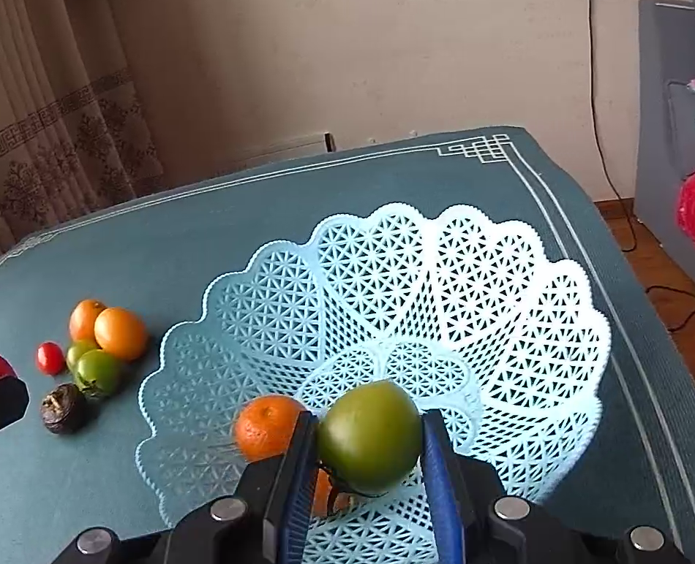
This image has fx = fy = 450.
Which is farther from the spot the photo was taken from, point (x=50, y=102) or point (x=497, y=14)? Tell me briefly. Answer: Of point (x=50, y=102) and point (x=497, y=14), the more distant from the viewpoint is point (x=497, y=14).
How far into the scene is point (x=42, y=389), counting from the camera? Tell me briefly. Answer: The range from the camera to point (x=42, y=389) is 30.0 cm.
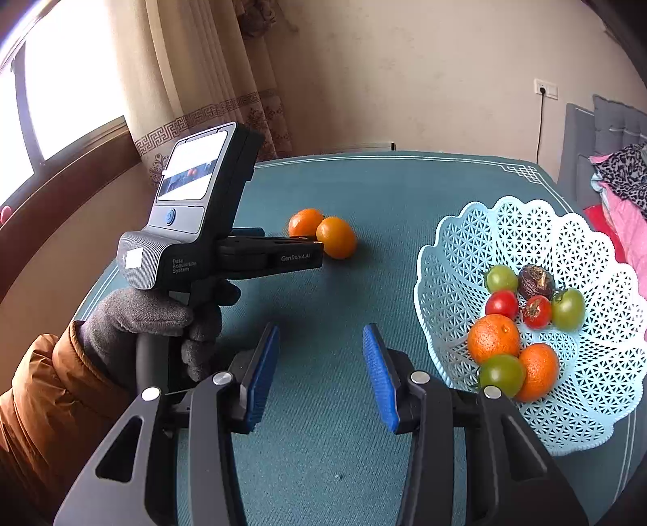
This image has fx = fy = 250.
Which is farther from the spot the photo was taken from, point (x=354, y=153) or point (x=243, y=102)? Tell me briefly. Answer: Of point (x=354, y=153) and point (x=243, y=102), the more distant from the viewpoint is point (x=243, y=102).
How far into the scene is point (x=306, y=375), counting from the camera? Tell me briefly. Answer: The range from the camera to point (x=306, y=375) is 17.1 cm.
